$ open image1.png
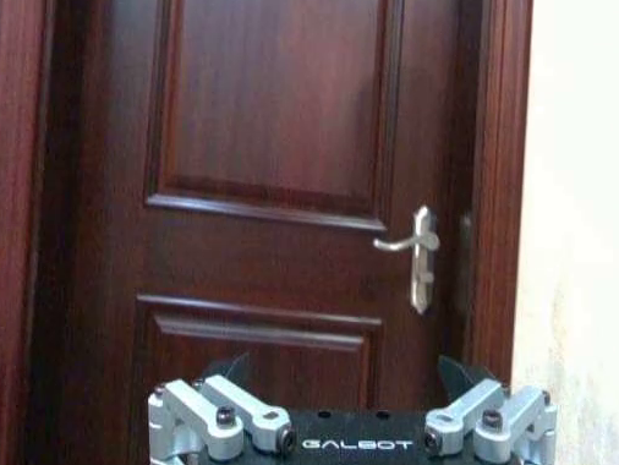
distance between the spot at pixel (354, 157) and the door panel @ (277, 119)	15.1 cm.
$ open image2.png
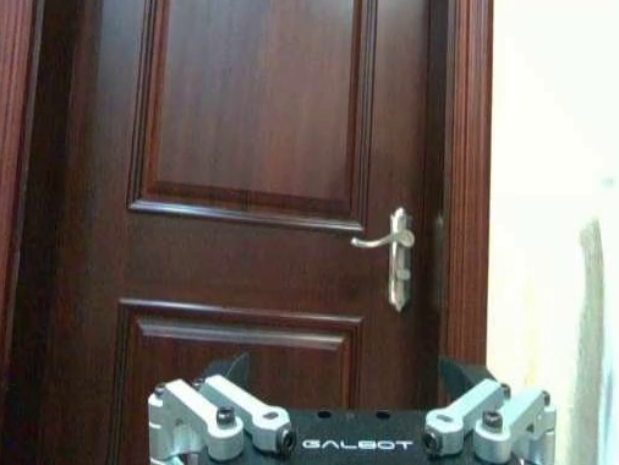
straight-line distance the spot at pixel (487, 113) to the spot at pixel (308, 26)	36.1 cm.
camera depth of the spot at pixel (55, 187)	70.8 cm.
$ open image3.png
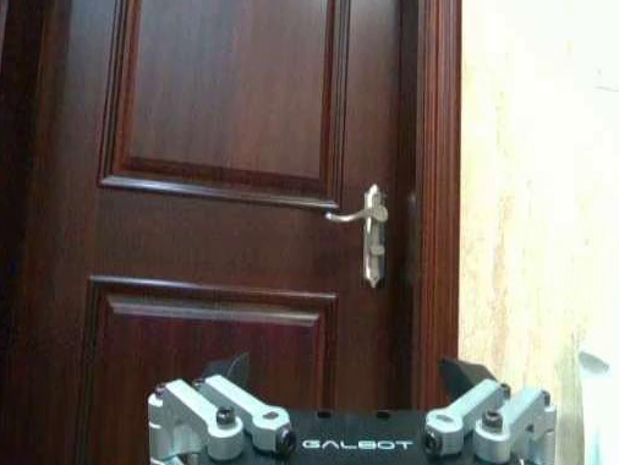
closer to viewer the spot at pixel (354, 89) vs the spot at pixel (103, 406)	The spot at pixel (103, 406).
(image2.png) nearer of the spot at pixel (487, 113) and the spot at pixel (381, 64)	The spot at pixel (487, 113).
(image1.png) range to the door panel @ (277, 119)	73.3 cm.
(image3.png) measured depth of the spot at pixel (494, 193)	70.9 cm.
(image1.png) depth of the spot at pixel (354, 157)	73.8 cm.
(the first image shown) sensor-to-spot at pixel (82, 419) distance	71.1 cm.
